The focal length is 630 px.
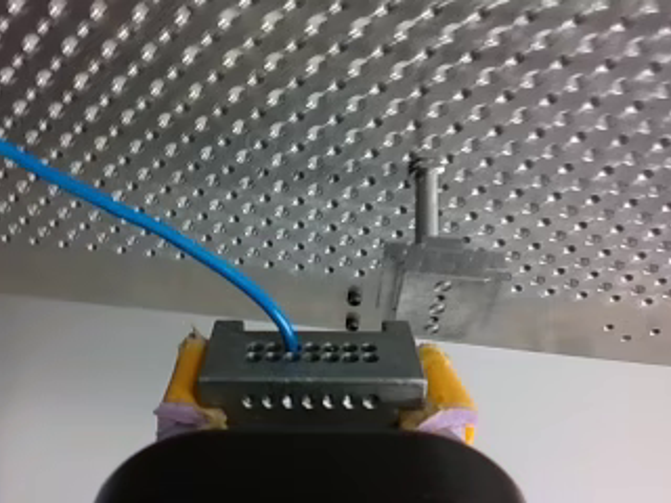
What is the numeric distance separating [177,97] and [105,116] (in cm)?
4.4

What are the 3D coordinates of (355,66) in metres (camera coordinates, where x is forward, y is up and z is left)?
(0.303, 0.088, -0.009)

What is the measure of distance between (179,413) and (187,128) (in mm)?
253

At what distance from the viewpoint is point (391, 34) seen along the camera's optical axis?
0.290 meters

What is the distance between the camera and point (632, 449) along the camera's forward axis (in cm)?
90.9

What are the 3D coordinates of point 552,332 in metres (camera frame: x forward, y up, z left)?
(0.441, -0.056, -0.149)

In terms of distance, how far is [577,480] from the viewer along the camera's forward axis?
0.864m

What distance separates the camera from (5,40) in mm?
307

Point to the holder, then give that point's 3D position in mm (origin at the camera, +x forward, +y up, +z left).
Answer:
(439,286), at (240, -13, -39)

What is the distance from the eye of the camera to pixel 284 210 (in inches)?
15.05

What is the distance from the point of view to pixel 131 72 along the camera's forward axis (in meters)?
0.316

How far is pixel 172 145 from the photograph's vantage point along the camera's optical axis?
1.159ft

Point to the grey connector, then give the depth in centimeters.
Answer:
(309, 355), 11.8 centimeters

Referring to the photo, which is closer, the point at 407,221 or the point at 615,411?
the point at 407,221

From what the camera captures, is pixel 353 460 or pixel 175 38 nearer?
pixel 353 460

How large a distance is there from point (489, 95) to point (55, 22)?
209 millimetres

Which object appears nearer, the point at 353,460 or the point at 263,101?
the point at 353,460

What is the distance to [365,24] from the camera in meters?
0.287

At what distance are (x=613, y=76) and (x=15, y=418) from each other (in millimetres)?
828
